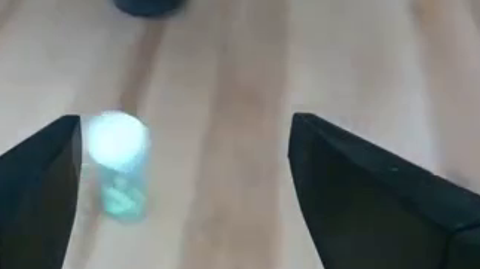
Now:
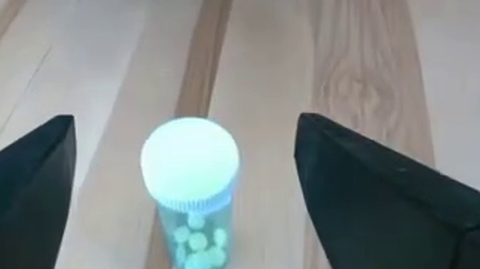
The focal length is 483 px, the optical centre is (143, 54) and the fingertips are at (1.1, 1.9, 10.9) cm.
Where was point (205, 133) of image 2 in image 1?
[124, 122]
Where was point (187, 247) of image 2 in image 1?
[114, 200]
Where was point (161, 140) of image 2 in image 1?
[96, 125]
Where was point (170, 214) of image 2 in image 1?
[104, 177]
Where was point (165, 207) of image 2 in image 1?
[99, 168]
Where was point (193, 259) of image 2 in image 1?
[117, 207]
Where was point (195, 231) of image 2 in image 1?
[120, 190]
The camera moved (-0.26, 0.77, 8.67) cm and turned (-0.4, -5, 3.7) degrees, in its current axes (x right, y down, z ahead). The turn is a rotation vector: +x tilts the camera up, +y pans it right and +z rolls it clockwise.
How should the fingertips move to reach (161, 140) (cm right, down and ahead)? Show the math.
Same point in image 1: (96, 125)
Lens distortion: small, but the shift is too small to rely on once the turn is undone
Estimated depth ≈ 13.4 cm
Right of the camera = (x - centre x) · depth / focal length = (161 - 143) · 13.4 / 483 = 0.5 cm
Down from the camera = (y - centre y) · depth / focal length = (140 - 54) · 13.4 / 483 = 2.4 cm
Offset = (right, down, depth) - fingertips = (0.5, 2.4, 13.4) - (1.1, 1.9, 10.9) = (-0.6, 0.5, 2.5) cm
If I closed now, would that point be between the fingertips? no
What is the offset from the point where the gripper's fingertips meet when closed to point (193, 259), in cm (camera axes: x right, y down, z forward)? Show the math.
Same point in image 1: (117, 207)
Lens distortion: small
Without the rotation = (117, 207) rotated by (0.4, 5, -3.7) degrees = (169, 203)
Parallax in y = 203 - 259 = -56 px
Pixels from centre = 203 - 54 = 149 px
Depth = (focal length · move down - pixels from centre · move ahead) / parallax = (483 · 0.77 - 149 · 8.67) / (-56) = (371.91 - 1291.83) / (-56) = -919.92 / (-56) = 16.4 cm
Right of the camera = (x - centre x) · depth / focal length = (193 - 143) · 16.4 / 483 = 1.7 cm
Down from the camera = (y - centre y) · depth / focal length = (259 - 54) · 16.4 / 483 = 7.0 cm
Offset = (right, down, depth) - fingertips = (1.7, 7.0, 16.4) - (1.1, 1.9, 10.9) = (0.6, 5.1, 5.5) cm
If I closed now, would that point be between the fingertips? no
